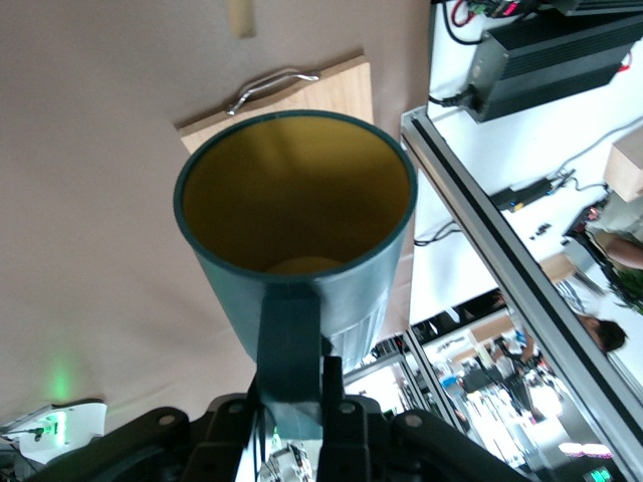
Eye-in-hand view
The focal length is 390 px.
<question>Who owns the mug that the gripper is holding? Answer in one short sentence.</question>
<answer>The photo doesn't show who owns the mug.</answer>
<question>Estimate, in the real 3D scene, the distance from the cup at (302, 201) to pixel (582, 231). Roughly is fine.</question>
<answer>About 1531 mm apart.</answer>
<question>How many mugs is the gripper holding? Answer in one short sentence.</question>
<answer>The gripper is holding one mug.</answer>
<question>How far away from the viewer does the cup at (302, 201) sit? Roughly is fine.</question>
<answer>178 mm, roughly.</answer>
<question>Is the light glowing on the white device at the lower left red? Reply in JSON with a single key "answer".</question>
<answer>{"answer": "no"}</answer>
